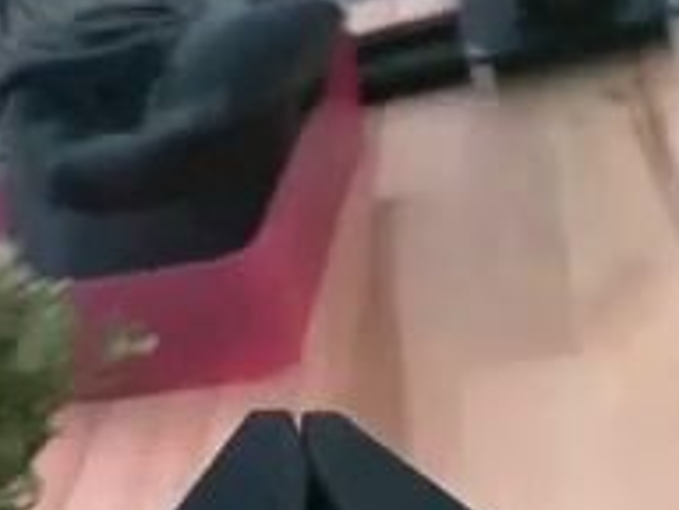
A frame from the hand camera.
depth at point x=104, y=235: 51 cm.
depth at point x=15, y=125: 53 cm.
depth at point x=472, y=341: 48 cm.
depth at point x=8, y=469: 28 cm.
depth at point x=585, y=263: 51 cm.
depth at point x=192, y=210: 50 cm.
